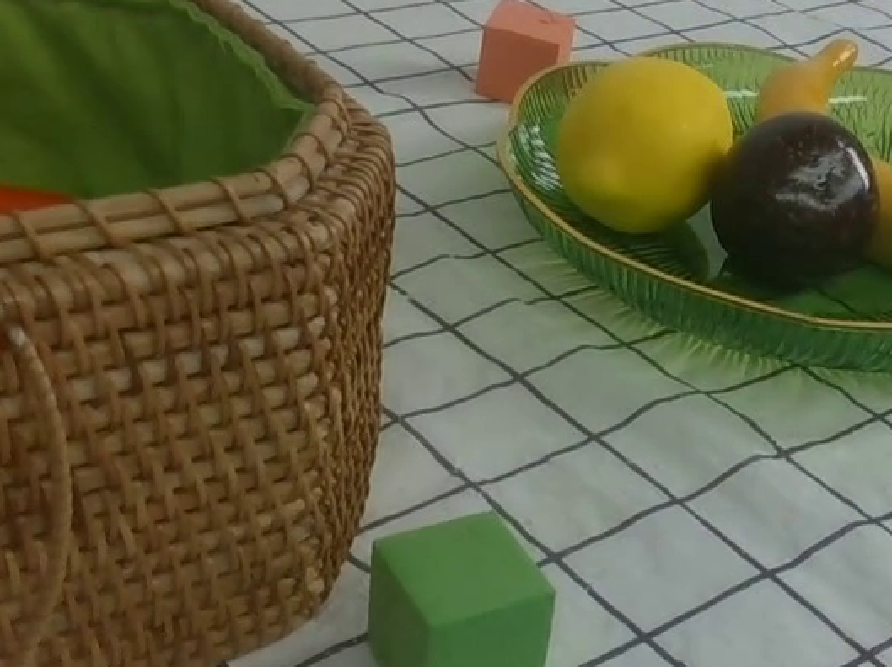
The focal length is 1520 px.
the lemon located at (644,127) est. width (centimetres): 6.2
range the lemon located at (644,127) to the plate located at (877,320) (centimetres): 11.4
range to the plate located at (877,320) (centimetres): 57.5
